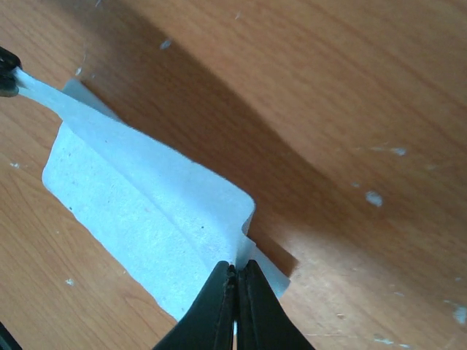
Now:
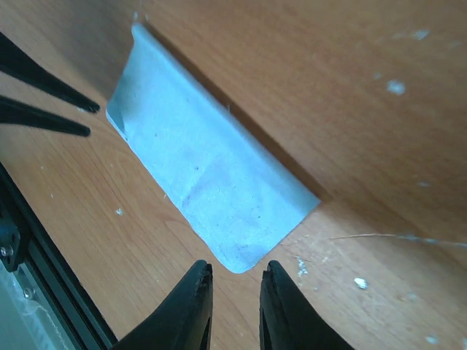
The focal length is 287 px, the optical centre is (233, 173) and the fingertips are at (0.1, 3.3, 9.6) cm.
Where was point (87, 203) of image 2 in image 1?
[28, 267]
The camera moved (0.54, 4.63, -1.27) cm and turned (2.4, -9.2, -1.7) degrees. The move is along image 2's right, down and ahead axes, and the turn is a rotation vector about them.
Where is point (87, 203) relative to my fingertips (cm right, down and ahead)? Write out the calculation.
Same point in image 1: (28, 267)
Lens distortion: small
With the camera's turn undone = (28, 267) rotated by (-2.4, 9.2, 1.7) degrees = (86, 266)
Shift in y = 266 - 203 = 63 px
Pixels from centre = 266 - 173 = 93 px
Depth = (focal length · move down - pixels from centre · move ahead) / shift = (287 · 4.63 - 93 · (-1.27)) / 63 = (1328.81 - (-118.11)) / 63 = 1446.92 / 63 = 23.0 cm
Right of the camera = (x - centre x) · depth / focal length = (87 - 233) · 23.0 / 287 = -11.7 cm
Down from the camera = (y - centre y) · depth / focal length = (203 - 173) · 23.0 / 287 = 2.4 cm
Offset = (right, down, depth) - fingertips = (-11.7, 2.4, 23.0) - (0.1, 3.3, 9.6) = (-11.8, -0.9, 13.4) cm
If I closed now, would that point be between the fingertips? no
